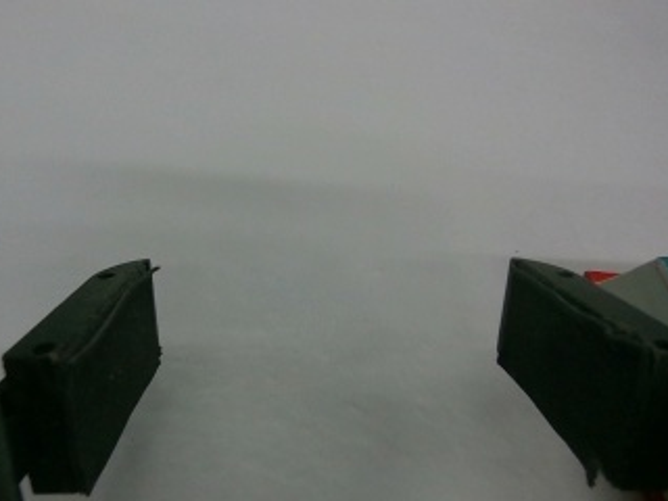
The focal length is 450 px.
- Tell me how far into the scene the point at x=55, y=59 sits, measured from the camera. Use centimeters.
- Around 15.4 cm.
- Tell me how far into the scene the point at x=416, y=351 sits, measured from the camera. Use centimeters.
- Around 13.1 cm.
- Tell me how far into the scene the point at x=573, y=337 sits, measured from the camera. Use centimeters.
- Around 7.7 cm.
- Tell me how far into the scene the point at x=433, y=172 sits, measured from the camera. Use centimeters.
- Around 17.3 cm.
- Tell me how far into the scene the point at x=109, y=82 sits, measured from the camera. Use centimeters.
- Around 15.5 cm.
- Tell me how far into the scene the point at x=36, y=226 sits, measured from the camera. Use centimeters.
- Around 11.9 cm.
